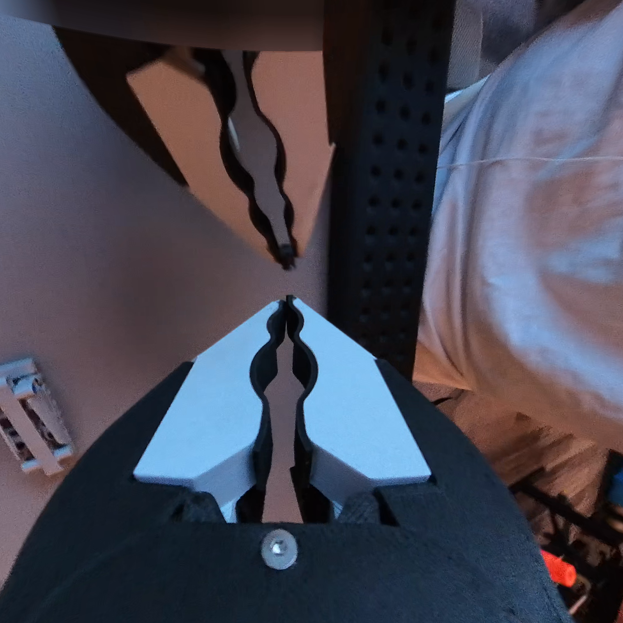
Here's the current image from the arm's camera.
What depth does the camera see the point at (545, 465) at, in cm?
~238.5 centimeters

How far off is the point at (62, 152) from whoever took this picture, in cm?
~16.5 centimeters

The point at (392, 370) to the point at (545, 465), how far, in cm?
~306.2 centimeters

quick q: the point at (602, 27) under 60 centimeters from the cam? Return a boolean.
true

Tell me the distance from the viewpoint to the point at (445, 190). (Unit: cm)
~30.1 centimeters

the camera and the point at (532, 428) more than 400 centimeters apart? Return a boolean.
false

